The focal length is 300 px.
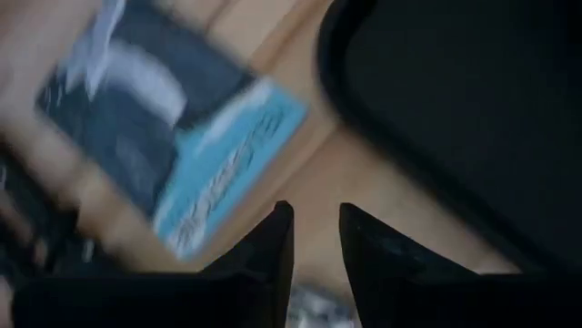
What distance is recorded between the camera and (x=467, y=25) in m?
0.210

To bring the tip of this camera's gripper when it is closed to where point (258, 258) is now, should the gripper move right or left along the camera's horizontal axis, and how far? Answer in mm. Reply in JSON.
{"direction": "left", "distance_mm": 17}

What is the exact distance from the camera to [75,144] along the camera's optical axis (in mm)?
262

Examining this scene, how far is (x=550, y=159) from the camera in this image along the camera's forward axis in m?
0.197

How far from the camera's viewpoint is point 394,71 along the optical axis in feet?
0.716

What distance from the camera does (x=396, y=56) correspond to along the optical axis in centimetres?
21.9

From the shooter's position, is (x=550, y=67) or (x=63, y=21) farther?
(x=63, y=21)

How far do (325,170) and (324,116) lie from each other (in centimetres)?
4.3

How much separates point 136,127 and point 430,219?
248mm

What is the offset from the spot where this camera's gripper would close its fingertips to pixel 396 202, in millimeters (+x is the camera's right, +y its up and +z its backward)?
(66, -7, -109)

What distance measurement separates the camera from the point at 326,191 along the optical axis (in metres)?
0.228

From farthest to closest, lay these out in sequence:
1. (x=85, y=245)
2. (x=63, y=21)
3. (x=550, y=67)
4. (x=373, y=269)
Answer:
(x=63, y=21) > (x=85, y=245) > (x=550, y=67) > (x=373, y=269)

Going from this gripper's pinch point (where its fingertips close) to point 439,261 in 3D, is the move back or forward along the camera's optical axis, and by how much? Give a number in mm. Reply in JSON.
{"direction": "back", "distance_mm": 45}

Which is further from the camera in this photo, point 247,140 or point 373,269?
point 247,140

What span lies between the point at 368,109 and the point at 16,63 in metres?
0.337

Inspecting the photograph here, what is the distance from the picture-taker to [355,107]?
217 mm

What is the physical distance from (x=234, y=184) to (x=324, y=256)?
0.089 meters

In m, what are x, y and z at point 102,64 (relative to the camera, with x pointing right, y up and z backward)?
(-0.170, 0.092, -0.261)

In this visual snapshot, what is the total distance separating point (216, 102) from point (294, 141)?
0.071 metres

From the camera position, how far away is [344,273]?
8.80 inches

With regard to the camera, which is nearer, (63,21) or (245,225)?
(245,225)

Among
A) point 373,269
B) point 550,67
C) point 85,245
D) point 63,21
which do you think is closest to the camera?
point 373,269

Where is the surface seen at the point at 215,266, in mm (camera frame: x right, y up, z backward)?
(-16, -21, -61)

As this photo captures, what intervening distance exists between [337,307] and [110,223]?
0.681ft

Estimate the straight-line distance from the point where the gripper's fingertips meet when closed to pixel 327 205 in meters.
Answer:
0.120

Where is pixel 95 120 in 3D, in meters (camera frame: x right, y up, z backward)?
(-0.176, 0.041, -0.260)

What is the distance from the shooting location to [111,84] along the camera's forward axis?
258mm
